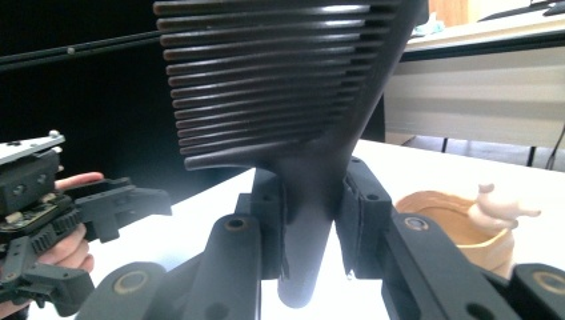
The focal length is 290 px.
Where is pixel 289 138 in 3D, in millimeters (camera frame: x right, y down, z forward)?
(2, -6, 75)

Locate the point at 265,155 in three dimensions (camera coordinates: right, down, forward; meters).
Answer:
(-0.004, -0.001, 0.077)

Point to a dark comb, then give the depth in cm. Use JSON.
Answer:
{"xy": [287, 100], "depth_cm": 7.0}

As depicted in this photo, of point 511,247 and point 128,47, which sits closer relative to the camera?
point 511,247

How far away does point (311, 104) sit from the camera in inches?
2.79

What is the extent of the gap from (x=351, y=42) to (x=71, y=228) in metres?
0.276

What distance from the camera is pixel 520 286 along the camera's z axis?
55 millimetres

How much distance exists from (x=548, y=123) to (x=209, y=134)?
5.045 ft

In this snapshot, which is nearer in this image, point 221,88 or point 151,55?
point 221,88

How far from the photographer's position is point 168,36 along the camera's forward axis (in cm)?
6.0

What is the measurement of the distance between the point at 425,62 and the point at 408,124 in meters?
0.364

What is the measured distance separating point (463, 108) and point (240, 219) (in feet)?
5.287

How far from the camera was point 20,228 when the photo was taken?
21.0cm

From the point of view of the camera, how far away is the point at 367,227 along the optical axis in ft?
0.248

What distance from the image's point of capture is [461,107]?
4.576 feet

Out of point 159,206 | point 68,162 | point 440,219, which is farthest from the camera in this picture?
point 68,162

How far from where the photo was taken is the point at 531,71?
1.128 meters

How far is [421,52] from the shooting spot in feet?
3.696
